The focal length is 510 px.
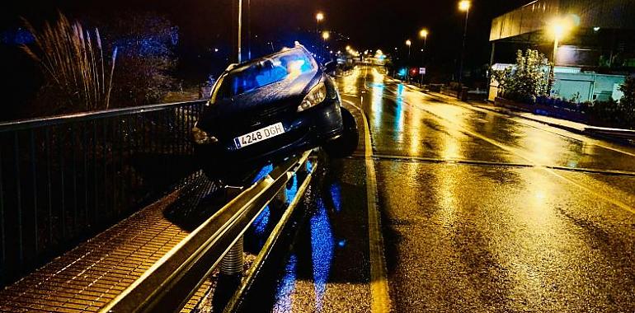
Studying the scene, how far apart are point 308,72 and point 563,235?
3.77 m

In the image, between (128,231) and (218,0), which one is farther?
(218,0)

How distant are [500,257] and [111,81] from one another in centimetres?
1167

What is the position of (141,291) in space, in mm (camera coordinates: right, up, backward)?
(-727, -557, -2100)

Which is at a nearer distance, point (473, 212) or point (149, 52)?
point (473, 212)

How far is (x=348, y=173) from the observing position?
9.24m

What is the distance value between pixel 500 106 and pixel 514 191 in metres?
27.1

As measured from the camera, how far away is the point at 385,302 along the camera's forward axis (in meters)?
3.98

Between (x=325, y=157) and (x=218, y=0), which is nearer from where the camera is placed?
(x=325, y=157)

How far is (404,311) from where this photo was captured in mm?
3854

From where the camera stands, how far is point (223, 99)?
656cm

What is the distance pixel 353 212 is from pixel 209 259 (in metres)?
3.87

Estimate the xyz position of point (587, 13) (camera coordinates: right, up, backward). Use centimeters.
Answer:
(1499, 794, -2822)

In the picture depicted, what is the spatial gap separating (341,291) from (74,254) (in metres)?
2.48

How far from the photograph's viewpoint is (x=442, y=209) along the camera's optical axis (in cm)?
699

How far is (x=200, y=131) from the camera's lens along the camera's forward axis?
6102 millimetres

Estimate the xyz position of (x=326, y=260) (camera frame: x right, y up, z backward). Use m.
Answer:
(0.08, -1.00, -4.87)

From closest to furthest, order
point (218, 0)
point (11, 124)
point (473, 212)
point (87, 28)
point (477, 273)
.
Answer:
point (11, 124) → point (477, 273) → point (473, 212) → point (87, 28) → point (218, 0)

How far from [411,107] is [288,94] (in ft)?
75.8

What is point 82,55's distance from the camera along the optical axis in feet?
40.6

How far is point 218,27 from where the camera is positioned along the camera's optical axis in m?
50.8

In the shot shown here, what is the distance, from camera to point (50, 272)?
4.23 meters

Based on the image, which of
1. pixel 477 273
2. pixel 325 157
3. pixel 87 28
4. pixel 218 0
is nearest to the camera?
pixel 477 273
